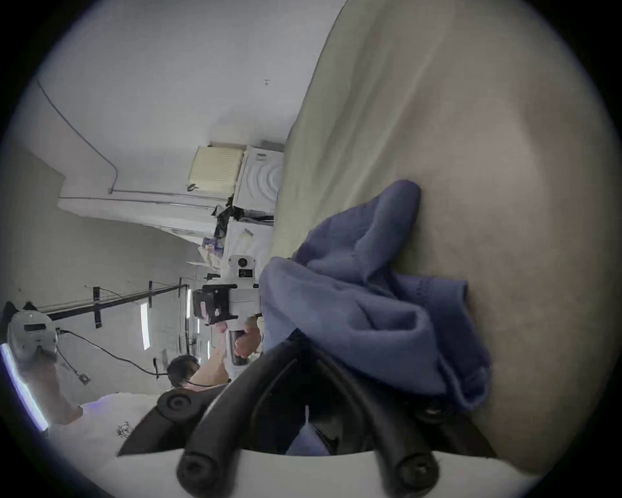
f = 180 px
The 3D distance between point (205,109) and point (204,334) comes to 5.92 metres.
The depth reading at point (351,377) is 0.06 metres.
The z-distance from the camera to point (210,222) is 2.00 metres.
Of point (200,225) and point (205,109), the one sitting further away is point (200,225).
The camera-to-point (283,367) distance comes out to 0.07 metres.
